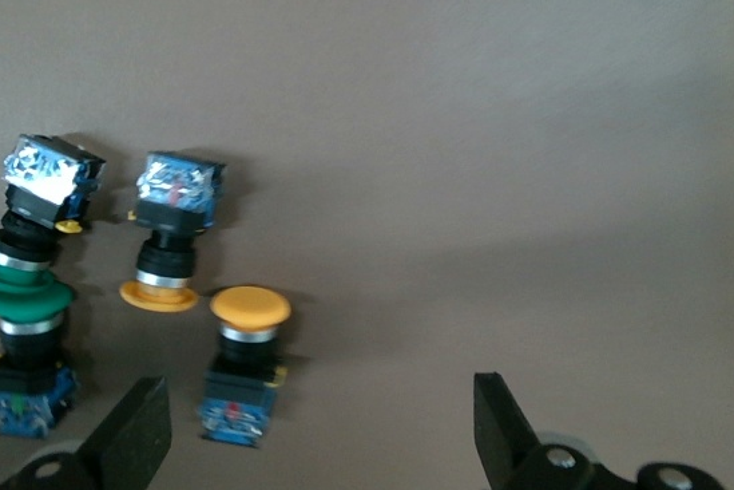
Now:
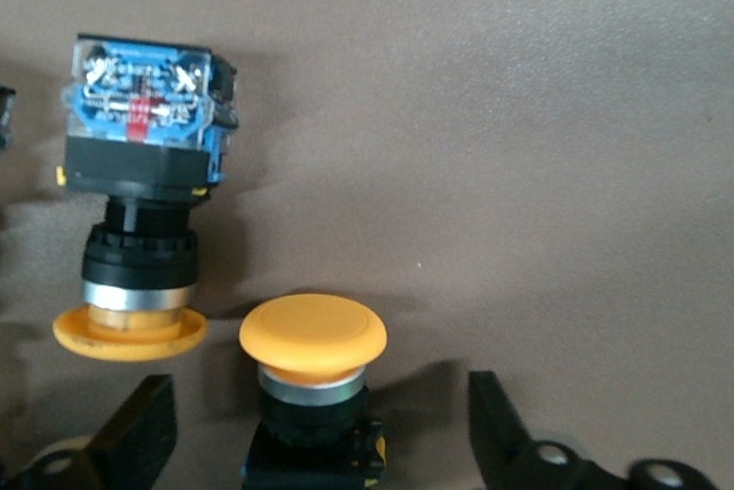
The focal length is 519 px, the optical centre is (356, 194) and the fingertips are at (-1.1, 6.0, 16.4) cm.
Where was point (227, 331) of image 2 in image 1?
[207, 301]
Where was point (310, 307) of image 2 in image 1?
[251, 294]
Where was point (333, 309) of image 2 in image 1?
[263, 296]
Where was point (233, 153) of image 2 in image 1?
[220, 208]
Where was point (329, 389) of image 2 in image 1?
[256, 335]
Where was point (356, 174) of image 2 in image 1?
[283, 226]
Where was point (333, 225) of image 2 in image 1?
[269, 251]
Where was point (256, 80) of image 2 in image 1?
[236, 171]
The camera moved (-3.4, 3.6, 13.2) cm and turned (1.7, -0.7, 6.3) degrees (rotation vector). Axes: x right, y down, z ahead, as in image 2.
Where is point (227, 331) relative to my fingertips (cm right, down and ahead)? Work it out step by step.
Match in image 1: (207, 301)
Lens distortion: small
With the camera's turn undone = (207, 301) rotated by (-1.7, 0.7, -6.3) degrees = (226, 332)
Parallax in x = 226 - 227 = -1 px, too small to triangulate
Depth ~ 16.1 cm
Right of the camera = (x - centre x) * depth / focal length = (227 - 356) * 16.1 / 519 = -4.0 cm
Down from the camera = (y - centre y) * depth / focal length = (331 - 194) * 16.1 / 519 = 4.2 cm
From the fingertips = (right, down, depth) - fingertips = (-4.0, 4.2, 16.1) - (-1.1, 6.0, 16.4) = (-2.9, -1.8, -0.3) cm
Would closing now pinch that exact spot? maybe
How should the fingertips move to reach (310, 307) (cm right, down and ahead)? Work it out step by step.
Match in image 1: (251, 294)
Lens distortion: small
With the camera's turn undone = (251, 294) rotated by (-1.7, 0.7, -6.3) degrees = (269, 320)
Parallax in x = 269 - 310 = -41 px
Pixels from centre = 269 - 356 = -87 px
Depth = (focal length * move right - pixels from centre * move ahead) / parallax = (519 * (-3.4) - (-87) * 13.2) / (-41) = (-1764.6 - (-1148.4)) / (-41) = -616.2 / (-41) = 15.0 cm
Right of the camera = (x - centre x) * depth / focal length = (310 - 356) * 15.0 / 519 = -1.3 cm
Down from the camera = (y - centre y) * depth / focal length = (307 - 194) * 15.0 / 519 = 3.3 cm
From the fingertips = (right, down, depth) - fingertips = (-1.3, 3.3, 15.0) - (-1.1, 6.0, 16.4) = (-0.2, -2.7, -1.4) cm
Would closing now pinch that exact spot? no
